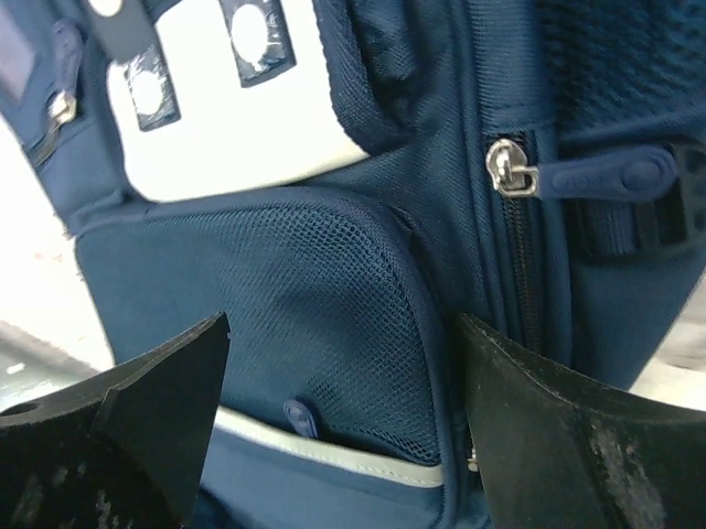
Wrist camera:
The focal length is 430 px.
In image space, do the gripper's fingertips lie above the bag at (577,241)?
No.
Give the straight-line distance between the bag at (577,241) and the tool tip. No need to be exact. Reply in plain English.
The bag is 8 cm away.
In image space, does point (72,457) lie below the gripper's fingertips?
Yes.
